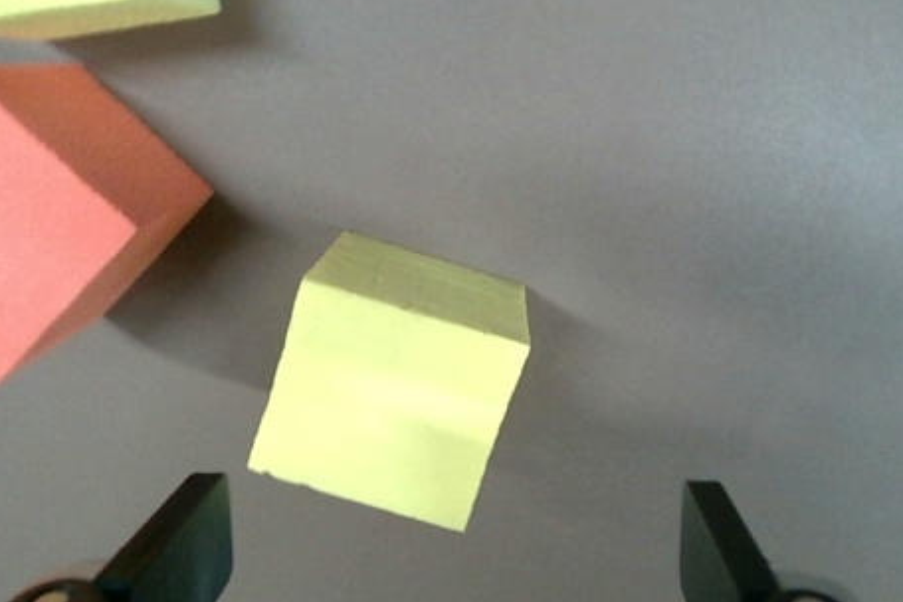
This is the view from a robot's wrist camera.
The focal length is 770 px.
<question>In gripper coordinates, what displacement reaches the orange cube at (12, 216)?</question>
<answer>11.7 cm to the left, 6.3 cm up, 3.9 cm forward</answer>
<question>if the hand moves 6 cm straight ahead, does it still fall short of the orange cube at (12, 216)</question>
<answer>nope</answer>
